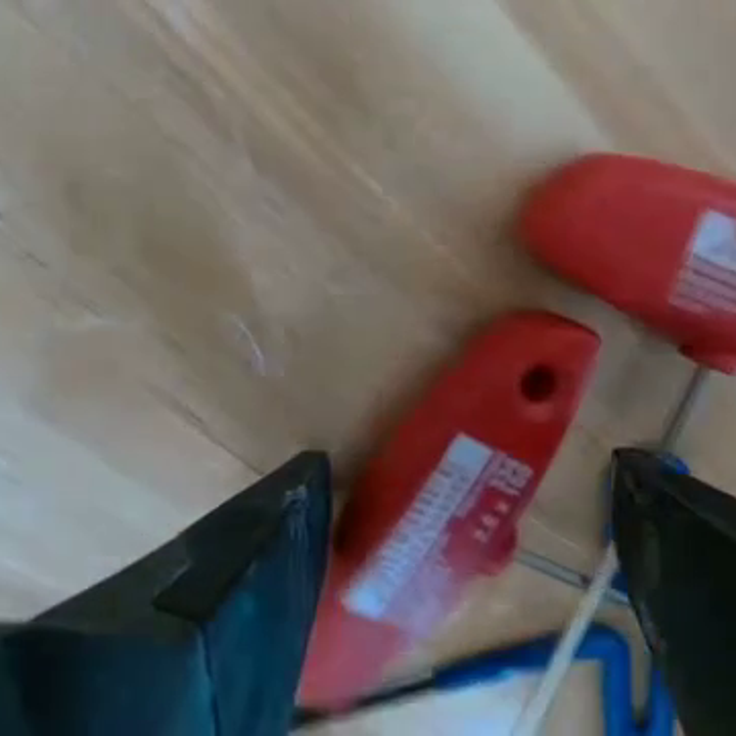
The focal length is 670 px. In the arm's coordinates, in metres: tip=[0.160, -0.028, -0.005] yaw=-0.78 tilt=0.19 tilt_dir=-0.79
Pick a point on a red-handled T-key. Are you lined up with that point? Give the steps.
Red-handled T-key: at (708, 258)
Where the gripper would land: (476, 476)
Offset right in the picture ≈ 0.035 m
Offset up in the picture ≈ 0.036 m
Picture right, in the arm's axes = (cos(yaw), sin(yaw)) = (cos(-0.78), sin(-0.78)) = (0.711, -0.703)
Picture up, in the arm's axes = (-sin(yaw), cos(yaw)) = (0.703, 0.711)
Move = offset right * picture right + offset up * picture up = 0.035 * (0.711, -0.703) + 0.036 * (0.703, 0.711) = (0.050, 0.001) m
Target = tip + move = (0.160, -0.028) + (0.050, 0.001) = (0.210, -0.027) m
Length of the move = sqrt(0.050^2 + 0.001^2) = 0.050 m
Lined up (within 0.02 m)? 0.050 >= 0.02, so no
